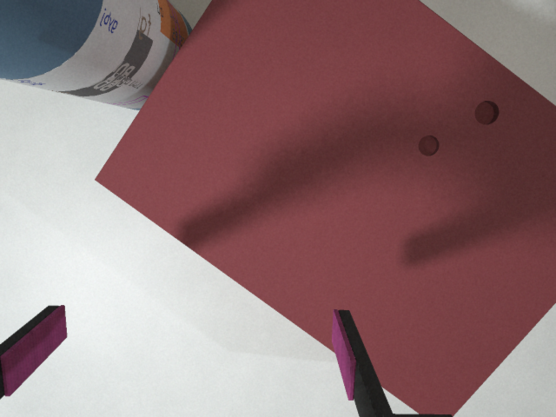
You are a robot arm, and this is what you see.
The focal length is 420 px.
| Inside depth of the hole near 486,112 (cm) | 0.4 |
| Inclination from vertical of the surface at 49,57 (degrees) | 0 |
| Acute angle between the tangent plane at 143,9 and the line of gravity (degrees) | 0 |
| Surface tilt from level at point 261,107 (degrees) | 0 |
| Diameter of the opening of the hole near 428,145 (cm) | 0.8 |
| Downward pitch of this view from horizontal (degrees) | 81 |
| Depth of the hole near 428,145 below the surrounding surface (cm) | 0.3 |
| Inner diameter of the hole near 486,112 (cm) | 0.9 |
